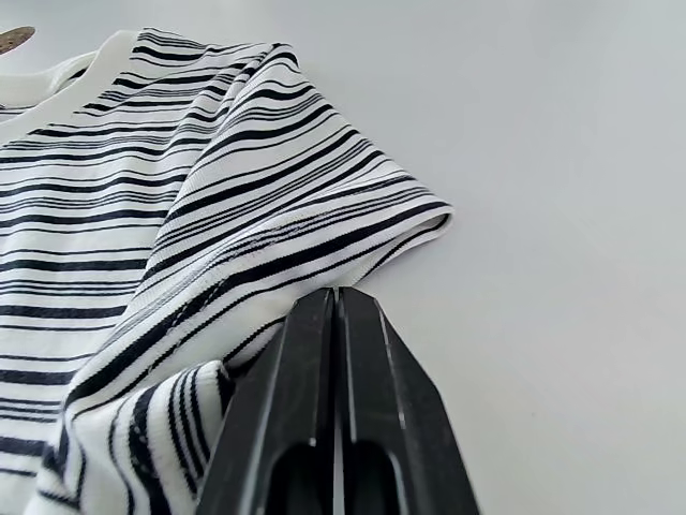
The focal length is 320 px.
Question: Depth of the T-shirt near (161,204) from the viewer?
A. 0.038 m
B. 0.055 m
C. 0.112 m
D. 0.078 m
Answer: C. 0.112 m

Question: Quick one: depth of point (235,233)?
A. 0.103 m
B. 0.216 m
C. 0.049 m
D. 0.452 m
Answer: A. 0.103 m

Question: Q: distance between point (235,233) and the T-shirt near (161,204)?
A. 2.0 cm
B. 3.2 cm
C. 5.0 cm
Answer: B. 3.2 cm

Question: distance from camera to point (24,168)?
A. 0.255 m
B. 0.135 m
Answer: B. 0.135 m

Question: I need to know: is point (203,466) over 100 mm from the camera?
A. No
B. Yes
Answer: A. No

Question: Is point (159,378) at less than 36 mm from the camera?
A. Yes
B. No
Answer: B. No

